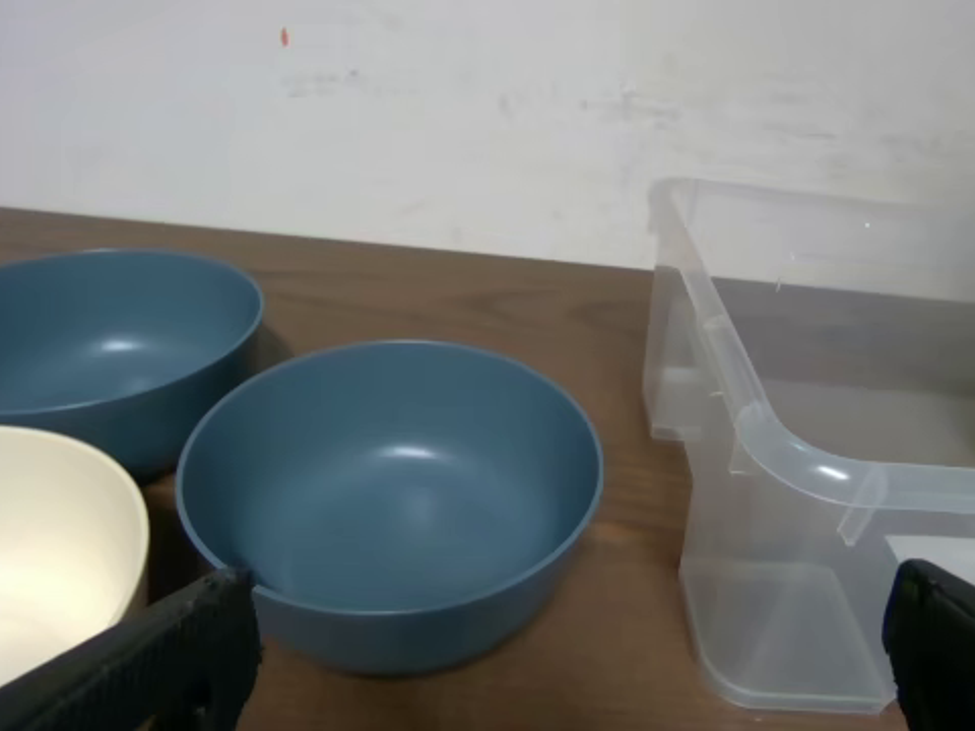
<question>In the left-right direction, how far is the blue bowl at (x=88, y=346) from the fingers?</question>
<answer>It comes to 28.6 centimeters left.</answer>
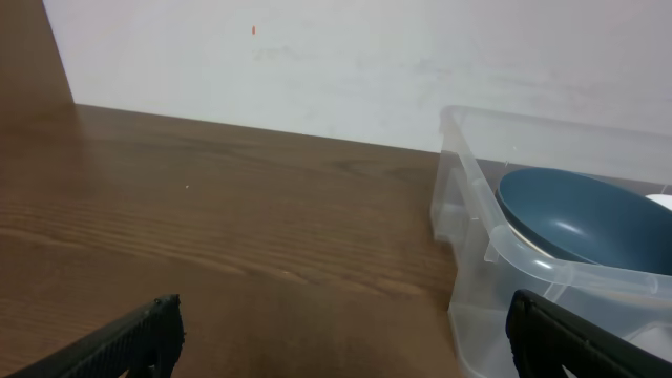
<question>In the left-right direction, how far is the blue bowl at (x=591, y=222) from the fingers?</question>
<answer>It comes to 26.6 centimeters right.</answer>
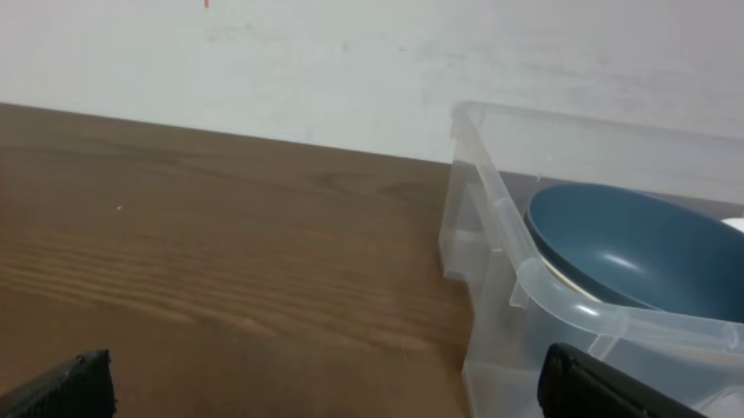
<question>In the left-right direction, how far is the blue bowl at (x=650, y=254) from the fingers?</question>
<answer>It comes to 26.6 centimeters right.</answer>
